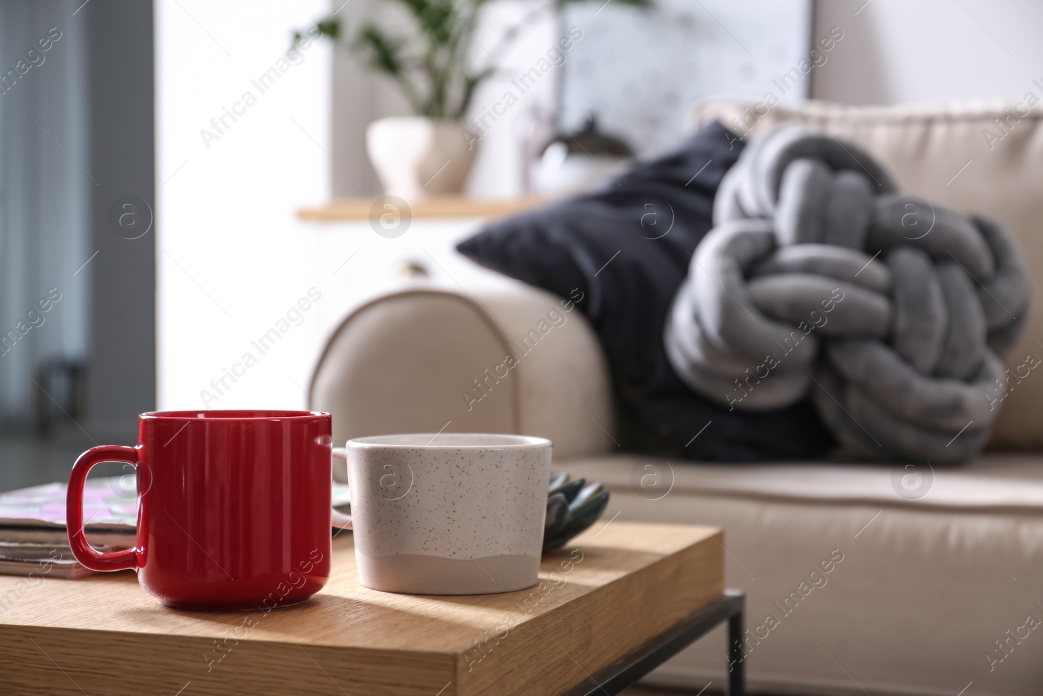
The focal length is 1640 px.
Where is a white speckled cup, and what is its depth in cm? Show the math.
Location: (448, 511)
Edge pixels: (352, 513), (545, 511)
Apparent size = sqrt((545 - 352)**2 + (513 - 511)**2) = 193 px
True size ~ 10.9 cm
Distance = focal length * true size / apparent size = 1640 * 10.9 / 193 = 92.6 cm
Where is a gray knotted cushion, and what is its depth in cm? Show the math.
Location: (849, 302)
Edge pixels: (712, 233), (1002, 377)
Apparent size = sqrt((1002 - 712)**2 + (377 - 233)**2) = 324 px
True size ~ 30.6 cm
Distance = focal length * true size / apparent size = 1640 * 30.6 / 324 = 154.9 cm
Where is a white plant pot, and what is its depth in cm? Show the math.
Location: (420, 156)
Edge pixels: (366, 145), (469, 165)
Apparent size = sqrt((469 - 366)**2 + (165 - 145)**2) = 105 px
True size ~ 16.7 cm
Distance = focal length * true size / apparent size = 1640 * 16.7 / 105 = 260.8 cm
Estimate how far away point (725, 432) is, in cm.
153.6
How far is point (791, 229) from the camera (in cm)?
158.2
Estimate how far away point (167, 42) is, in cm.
279.1
